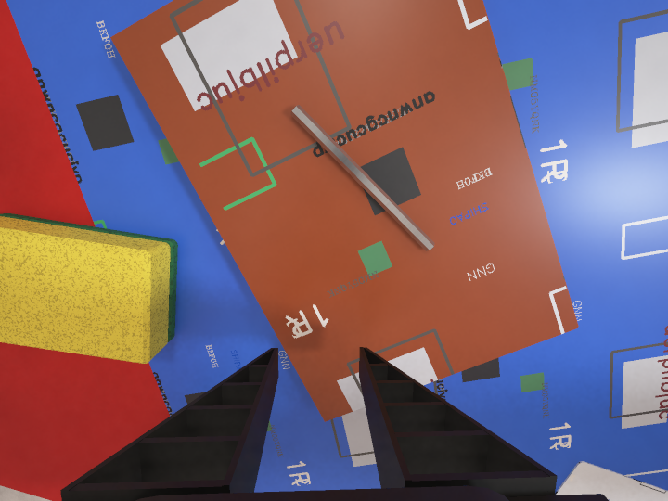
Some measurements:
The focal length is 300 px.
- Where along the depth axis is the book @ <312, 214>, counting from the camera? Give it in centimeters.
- I'd estimate 13.8 centimeters.
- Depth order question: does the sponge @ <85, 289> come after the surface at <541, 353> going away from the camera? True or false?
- False.
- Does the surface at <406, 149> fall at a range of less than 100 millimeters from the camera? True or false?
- False.
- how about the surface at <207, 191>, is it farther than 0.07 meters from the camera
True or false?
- True.
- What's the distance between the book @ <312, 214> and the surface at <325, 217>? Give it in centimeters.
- Roughly 0.6 centimeters in a straight line.
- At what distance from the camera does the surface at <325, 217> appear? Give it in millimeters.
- Roughly 138 millimeters from the viewpoint.
